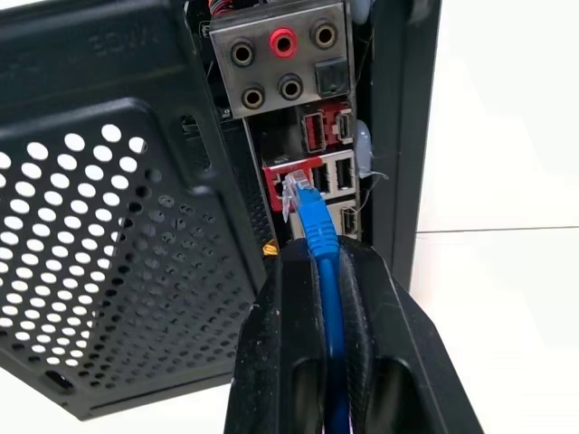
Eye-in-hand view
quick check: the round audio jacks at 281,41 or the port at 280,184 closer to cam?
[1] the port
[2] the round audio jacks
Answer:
[2]
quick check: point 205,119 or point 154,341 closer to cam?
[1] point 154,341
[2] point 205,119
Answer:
[2]
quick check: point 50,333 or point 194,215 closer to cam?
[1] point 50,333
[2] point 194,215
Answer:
[2]
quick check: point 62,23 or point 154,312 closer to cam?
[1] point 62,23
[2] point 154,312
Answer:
[1]
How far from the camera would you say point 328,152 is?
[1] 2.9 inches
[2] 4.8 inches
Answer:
[2]
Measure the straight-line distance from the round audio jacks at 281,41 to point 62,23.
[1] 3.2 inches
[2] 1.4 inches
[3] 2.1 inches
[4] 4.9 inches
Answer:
[3]
